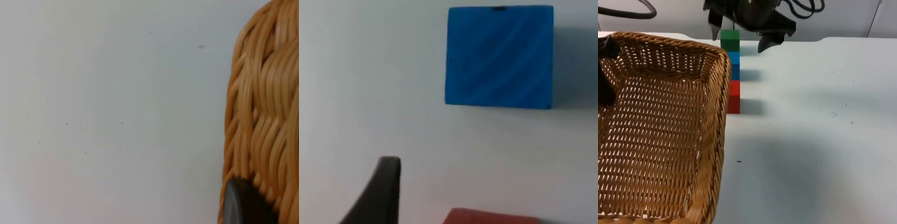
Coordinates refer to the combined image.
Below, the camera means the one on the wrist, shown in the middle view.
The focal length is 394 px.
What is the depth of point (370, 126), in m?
0.258
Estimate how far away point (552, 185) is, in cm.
22.2
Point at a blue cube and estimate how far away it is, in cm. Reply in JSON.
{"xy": [499, 57], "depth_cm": 18.7}
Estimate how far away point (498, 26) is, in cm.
18.9
